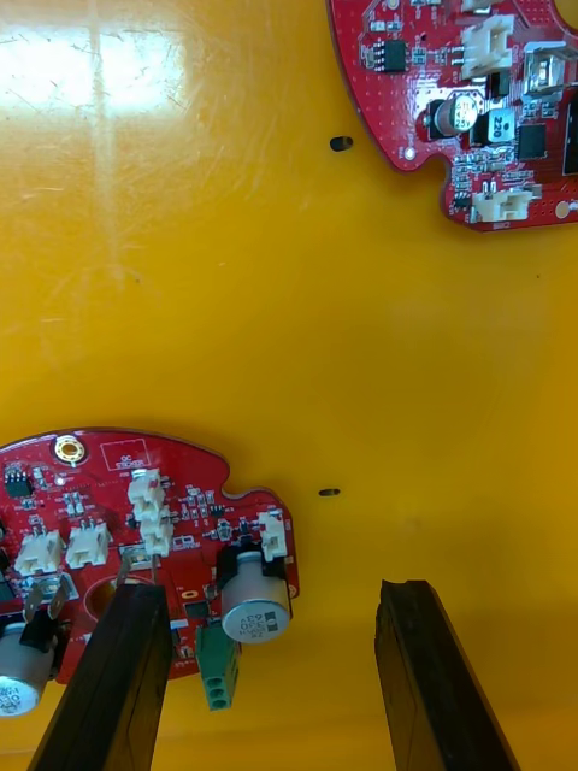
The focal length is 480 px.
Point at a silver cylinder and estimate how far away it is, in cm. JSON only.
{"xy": [249, 606], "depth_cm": 10.7}
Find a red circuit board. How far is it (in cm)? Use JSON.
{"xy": [195, 499], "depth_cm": 11.1}
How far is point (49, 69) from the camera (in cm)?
9.3
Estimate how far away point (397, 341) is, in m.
0.117
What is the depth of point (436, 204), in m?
0.108
